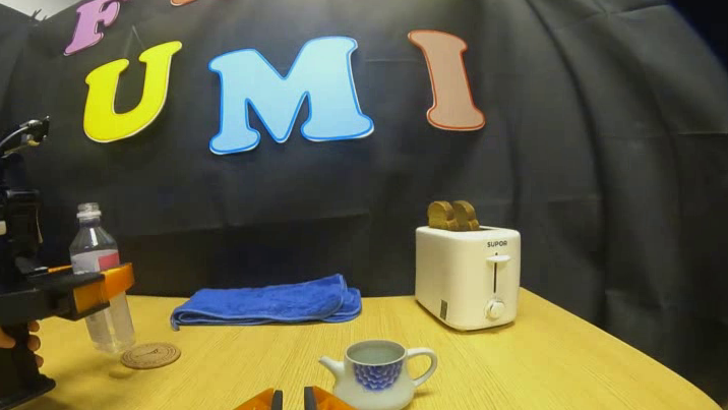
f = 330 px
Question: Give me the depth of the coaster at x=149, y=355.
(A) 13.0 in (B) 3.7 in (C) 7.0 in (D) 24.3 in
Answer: A

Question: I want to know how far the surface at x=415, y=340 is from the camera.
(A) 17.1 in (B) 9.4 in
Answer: A

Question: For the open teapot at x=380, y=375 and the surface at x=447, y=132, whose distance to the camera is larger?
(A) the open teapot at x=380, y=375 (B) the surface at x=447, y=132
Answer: B

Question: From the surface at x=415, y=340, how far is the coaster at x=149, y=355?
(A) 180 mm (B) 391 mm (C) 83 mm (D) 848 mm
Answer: B

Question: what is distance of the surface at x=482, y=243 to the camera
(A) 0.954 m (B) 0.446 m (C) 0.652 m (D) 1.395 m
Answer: B

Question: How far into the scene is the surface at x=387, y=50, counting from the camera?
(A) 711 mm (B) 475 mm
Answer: A

